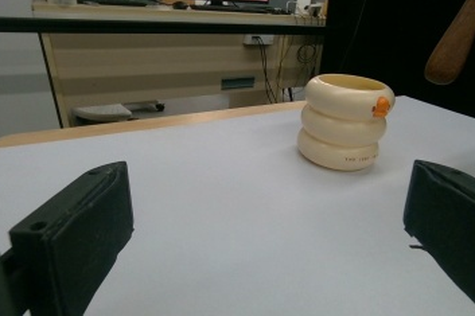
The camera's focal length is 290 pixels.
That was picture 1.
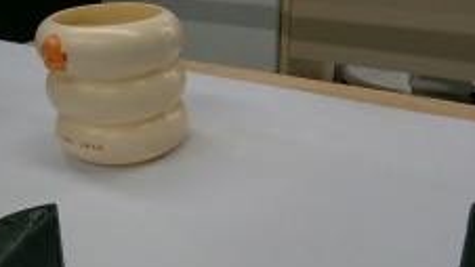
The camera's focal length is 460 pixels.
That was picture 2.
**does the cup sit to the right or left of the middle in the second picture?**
left

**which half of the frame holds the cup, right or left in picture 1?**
right

